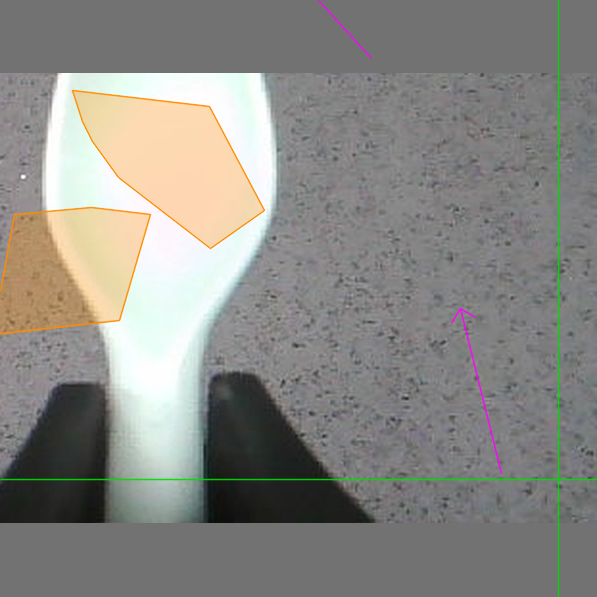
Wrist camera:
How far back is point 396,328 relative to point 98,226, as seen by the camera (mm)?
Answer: Roughly 338 mm farther from the camera.
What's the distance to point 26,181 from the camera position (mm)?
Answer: It's roughly 491 mm from the lens.
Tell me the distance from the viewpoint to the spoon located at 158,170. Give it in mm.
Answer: 129 mm.
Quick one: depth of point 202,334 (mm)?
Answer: Close to 126 mm.
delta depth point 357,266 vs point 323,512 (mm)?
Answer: About 392 mm.
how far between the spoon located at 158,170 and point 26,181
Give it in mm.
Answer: Just about 386 mm.
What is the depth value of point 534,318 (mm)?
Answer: About 474 mm.
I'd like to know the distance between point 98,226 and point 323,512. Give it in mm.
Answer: 55 mm or so.
